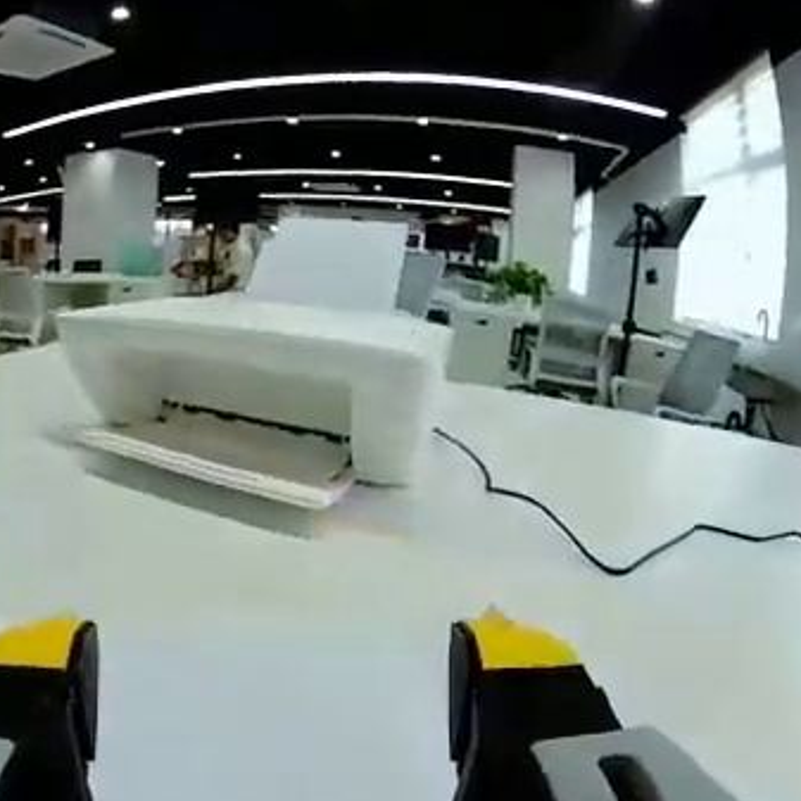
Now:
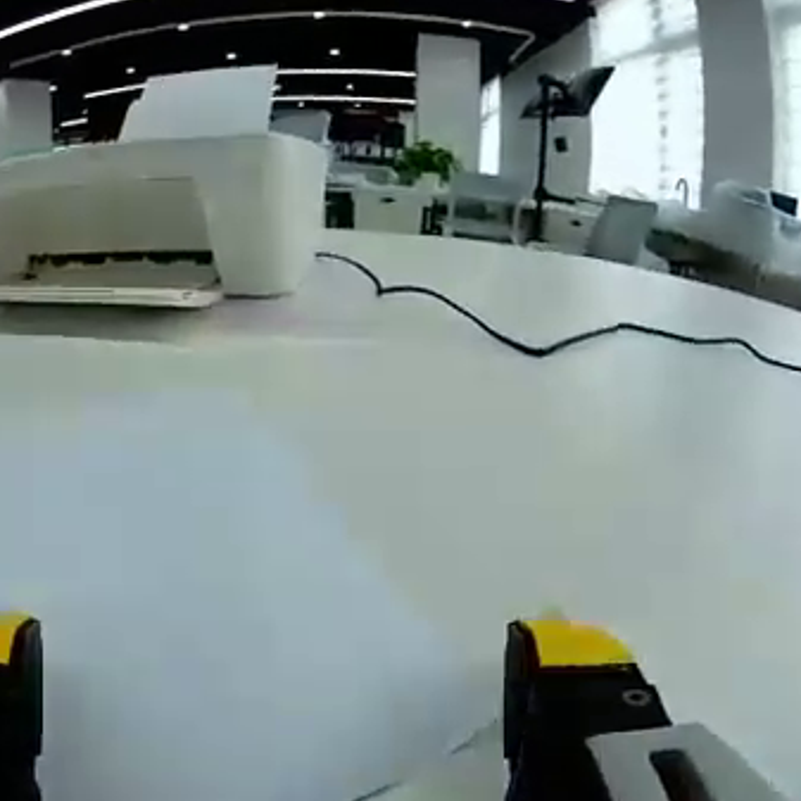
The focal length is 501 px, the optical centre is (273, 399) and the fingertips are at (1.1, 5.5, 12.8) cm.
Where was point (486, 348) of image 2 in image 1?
[578, 569]
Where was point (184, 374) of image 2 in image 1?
[316, 582]
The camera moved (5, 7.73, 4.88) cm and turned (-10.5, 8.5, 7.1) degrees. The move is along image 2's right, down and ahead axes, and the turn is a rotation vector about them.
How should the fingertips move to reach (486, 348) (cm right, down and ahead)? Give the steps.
Match in image 1: (578, 569)
Lens distortion: too large to triangulate
Depth ≈ 33.0 cm
Right of the camera ≈ 15.0 cm
Down from the camera ≈ -3.6 cm
Offset = (right, down, depth) - fingertips = (15.0, -3.6, 33.0) - (1.1, 5.5, 12.8) = (13.9, -9.1, 20.2) cm
Is that point where the fingertips would close? no
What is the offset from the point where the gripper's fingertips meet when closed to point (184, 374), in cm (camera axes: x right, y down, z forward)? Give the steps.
Match in image 1: (316, 582)
Lens distortion: too large to triangulate
Depth ≈ 29.0 cm
Right of the camera = (x - centre x) * depth / focal length = (184 - 273) * 29.0 / 501 = -5.2 cm
Down from the camera = (y - centre y) * depth / focal length = (374 - 399) * 29.0 / 501 = -1.4 cm
Offset = (right, down, depth) - fingertips = (-5.2, -1.4, 29.0) - (1.1, 5.5, 12.8) = (-6.3, -6.9, 16.2) cm
Is that point where the fingertips would close? no
